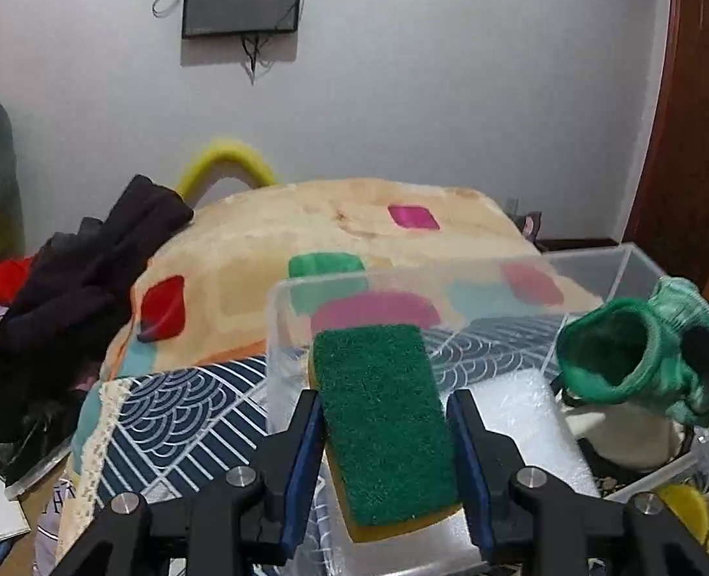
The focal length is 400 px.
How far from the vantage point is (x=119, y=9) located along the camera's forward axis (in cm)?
96.1

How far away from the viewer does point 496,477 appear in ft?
0.243

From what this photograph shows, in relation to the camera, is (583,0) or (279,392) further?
(583,0)

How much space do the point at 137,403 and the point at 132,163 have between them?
1365 millimetres

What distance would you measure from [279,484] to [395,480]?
3.3 centimetres

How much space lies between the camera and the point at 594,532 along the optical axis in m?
0.056

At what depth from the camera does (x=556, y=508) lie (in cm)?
6.0

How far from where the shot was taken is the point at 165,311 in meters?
0.489

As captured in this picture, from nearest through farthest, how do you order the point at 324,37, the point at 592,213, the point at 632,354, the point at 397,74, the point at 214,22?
the point at 632,354 → the point at 214,22 → the point at 324,37 → the point at 397,74 → the point at 592,213

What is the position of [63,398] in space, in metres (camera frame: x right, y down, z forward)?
(-0.458, 0.164, 0.482)

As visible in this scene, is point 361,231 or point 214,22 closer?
point 361,231

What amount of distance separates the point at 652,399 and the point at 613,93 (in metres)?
2.150

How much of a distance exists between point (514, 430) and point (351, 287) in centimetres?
11.5

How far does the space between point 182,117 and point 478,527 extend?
4.930 feet

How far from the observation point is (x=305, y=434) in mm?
95

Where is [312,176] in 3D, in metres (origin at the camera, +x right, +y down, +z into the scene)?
(-0.165, -0.432, 1.499)

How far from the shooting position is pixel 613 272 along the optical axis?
250 mm

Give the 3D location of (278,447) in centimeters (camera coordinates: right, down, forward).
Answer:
(-1.8, 3.7, 8.8)

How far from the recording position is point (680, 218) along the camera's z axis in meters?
1.533

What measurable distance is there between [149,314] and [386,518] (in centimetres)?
49.9

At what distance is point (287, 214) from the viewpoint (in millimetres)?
647

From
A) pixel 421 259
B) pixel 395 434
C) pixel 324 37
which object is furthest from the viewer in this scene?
pixel 324 37

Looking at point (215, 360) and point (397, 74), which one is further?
point (397, 74)
